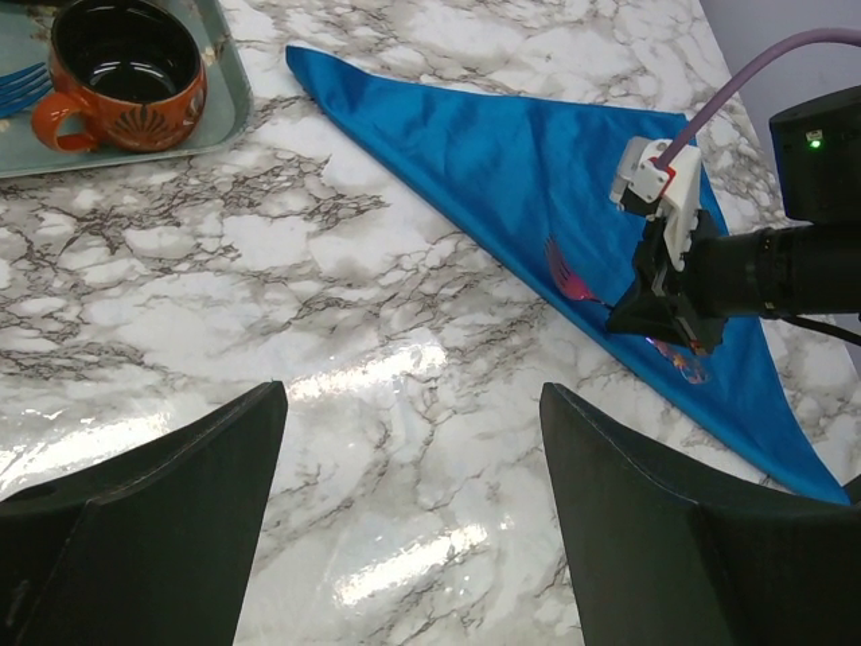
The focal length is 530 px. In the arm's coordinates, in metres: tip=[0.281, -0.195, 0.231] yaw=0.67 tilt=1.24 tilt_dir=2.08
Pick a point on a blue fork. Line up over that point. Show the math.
Blue fork: pixel (22, 88)
Where the gripper would land: (281, 459)
Gap right in the image ≈ -0.174 m
Gap up in the image ≈ 0.208 m
Image right, in the arm's axes = (cos(yaw), sin(yaw)) = (cos(0.67), sin(0.67)) = (0.784, 0.621)
Image up, in the arm's axes = (-sin(yaw), cos(yaw)) = (-0.621, 0.784)
Move = gap right · image right + gap up · image up = -0.174 · (0.784, 0.621) + 0.208 · (-0.621, 0.784) = (-0.266, 0.055) m
New position = tip + move = (0.281, -0.195) + (-0.266, 0.055) = (0.015, -0.140) m
Length of the move = √((-0.266)² + 0.055²) = 0.272 m
Already lined up (within 0.02 m)? 0.272 ≥ 0.02, so no
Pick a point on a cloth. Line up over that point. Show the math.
Cloth: pixel (518, 168)
Where the gripper would land: (281, 459)
Gap right in the image ≈ 0.188 m
Gap up in the image ≈ 0.265 m
Image right, in the arm's axes = (cos(yaw), sin(yaw)) = (cos(0.67), sin(0.67)) = (0.784, 0.621)
Image up, in the arm's axes = (-sin(yaw), cos(yaw)) = (-0.621, 0.784)
Move = gap right · image right + gap up · image up = 0.188 · (0.784, 0.621) + 0.265 · (-0.621, 0.784) = (-0.017, 0.325) m
New position = tip + move = (0.281, -0.195) + (-0.017, 0.325) = (0.264, 0.130) m
Length of the move = √((-0.017)² + 0.325²) = 0.325 m
Already lined up (within 0.02 m)? 0.325 ≥ 0.02, so no
